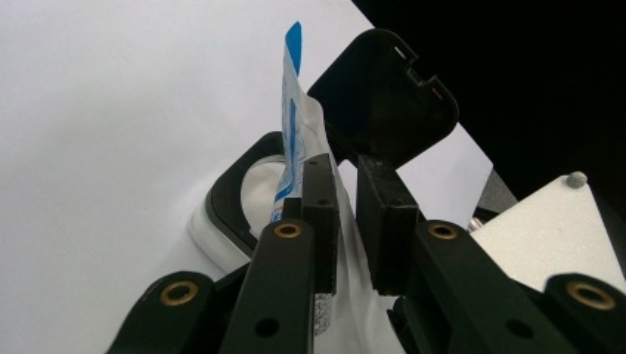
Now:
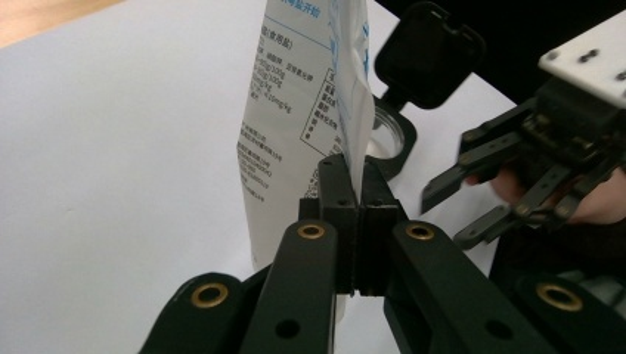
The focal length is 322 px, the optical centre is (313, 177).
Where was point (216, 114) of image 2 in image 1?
[75, 123]
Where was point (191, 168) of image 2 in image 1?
[5, 211]
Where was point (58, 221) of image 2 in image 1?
out of view
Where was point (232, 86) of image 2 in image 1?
[114, 82]
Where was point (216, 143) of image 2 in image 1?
[63, 171]
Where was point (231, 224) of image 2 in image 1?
[54, 307]
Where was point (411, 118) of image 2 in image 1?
hidden
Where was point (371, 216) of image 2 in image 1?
on the gripper
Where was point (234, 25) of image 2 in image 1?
out of view
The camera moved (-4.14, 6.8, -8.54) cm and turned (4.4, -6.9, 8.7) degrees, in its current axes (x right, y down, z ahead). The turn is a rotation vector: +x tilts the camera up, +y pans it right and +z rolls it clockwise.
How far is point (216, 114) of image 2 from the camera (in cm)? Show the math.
Match in image 1: (75, 123)
Lens distortion: small
With the camera's turn undone = (75, 123) rotated by (-4.4, 6.9, -8.7) degrees = (128, 182)
Disparity in x = 128 - 216 = -88 px
Pixels from centre = 128 - 313 = -185 px
Depth = (focal length * move right - pixels from centre * move ahead) / disparity = (322 * (-4.14) - (-185) * (-8.54)) / (-88) = (-1333.08 - 1579.9) / (-88) = -2912.98 / (-88) = 33.1 cm
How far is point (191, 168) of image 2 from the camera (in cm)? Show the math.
Match in image 1: (5, 211)
Lens distortion: small
With the camera's turn undone = (5, 211) rotated by (-4.4, 6.9, -8.7) degrees = (77, 272)
Disparity in x = 77 - 191 = -114 px
Pixels from centre = 77 - 313 = -236 px
Depth = (focal length * move right - pixels from centre * move ahead) / disparity = (322 * (-4.14) - (-236) * (-8.54)) / (-114) = (-1333.08 - 2015.44) / (-114) = -3348.52 / (-114) = 29.4 cm
